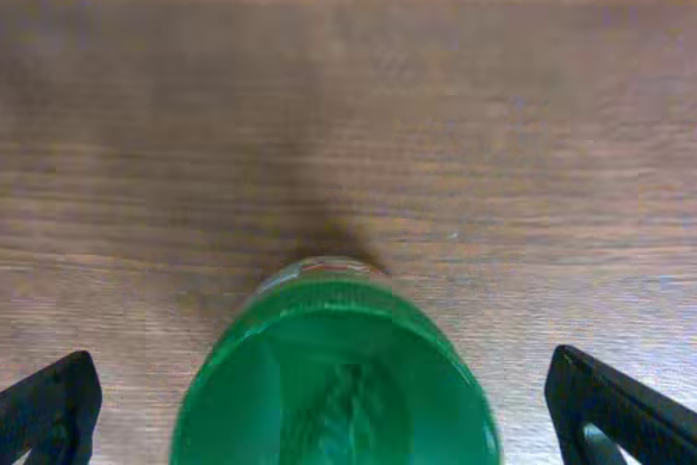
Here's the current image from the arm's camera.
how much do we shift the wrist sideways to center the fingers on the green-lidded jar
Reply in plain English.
The horizontal offset in the image from the tool tip to the green-lidded jar is 3 mm right.
